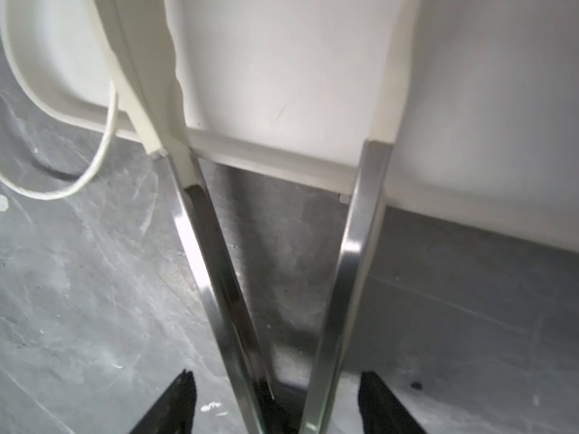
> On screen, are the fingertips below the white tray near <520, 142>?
Yes.
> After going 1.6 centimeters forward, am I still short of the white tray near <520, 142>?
Yes.
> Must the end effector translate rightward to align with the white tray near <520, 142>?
Yes.
